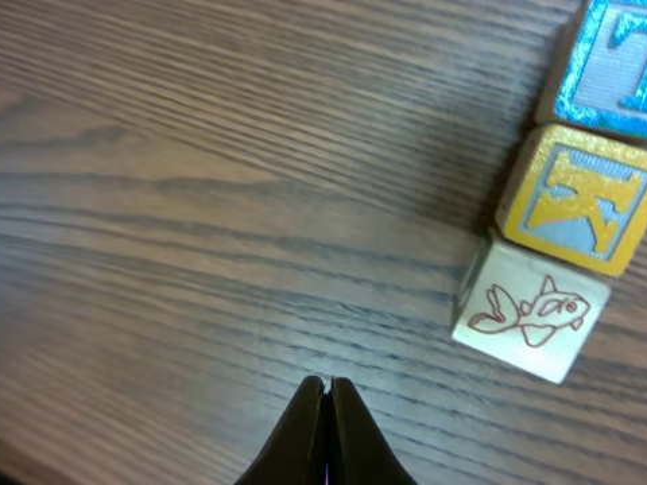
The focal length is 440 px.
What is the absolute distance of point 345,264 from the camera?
157mm

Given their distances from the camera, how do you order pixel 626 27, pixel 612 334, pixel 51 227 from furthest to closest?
pixel 51 227
pixel 612 334
pixel 626 27

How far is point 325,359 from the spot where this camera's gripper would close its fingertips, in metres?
0.07

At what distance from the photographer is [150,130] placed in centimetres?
17.0

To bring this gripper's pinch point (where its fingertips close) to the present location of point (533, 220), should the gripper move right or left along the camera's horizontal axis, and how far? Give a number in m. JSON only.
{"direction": "right", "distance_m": 0.052}

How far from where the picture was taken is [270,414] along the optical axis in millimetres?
179

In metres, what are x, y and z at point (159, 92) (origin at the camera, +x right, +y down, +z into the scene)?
(-0.062, -0.057, 0.165)

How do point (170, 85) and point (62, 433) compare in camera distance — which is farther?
point (62, 433)

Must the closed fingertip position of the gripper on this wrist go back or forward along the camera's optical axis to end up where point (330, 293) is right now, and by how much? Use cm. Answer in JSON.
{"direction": "forward", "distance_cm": 6.6}

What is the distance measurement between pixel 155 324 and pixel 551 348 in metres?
0.15

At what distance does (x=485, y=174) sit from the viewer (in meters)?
0.14

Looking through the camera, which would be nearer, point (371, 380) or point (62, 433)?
point (371, 380)

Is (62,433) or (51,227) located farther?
(62,433)

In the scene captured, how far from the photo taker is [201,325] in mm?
181

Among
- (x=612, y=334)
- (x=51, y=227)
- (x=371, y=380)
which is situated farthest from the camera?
(x=51, y=227)

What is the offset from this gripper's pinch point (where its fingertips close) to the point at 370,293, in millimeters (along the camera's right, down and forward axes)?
(16, -16, 61)

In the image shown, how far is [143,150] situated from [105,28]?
0.05 meters

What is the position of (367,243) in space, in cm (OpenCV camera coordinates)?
(1.5, 0.0, 15.3)

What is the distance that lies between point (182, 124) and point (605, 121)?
5.37 inches

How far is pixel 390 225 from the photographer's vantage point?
0.15 meters

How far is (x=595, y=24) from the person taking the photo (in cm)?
9.6

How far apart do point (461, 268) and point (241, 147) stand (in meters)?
0.09

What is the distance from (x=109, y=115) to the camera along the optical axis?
174 mm

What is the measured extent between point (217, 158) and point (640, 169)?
0.428 feet

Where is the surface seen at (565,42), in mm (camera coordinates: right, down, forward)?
(65, -54, 115)

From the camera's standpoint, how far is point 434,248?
0.481 ft

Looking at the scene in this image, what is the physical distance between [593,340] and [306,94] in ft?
0.40
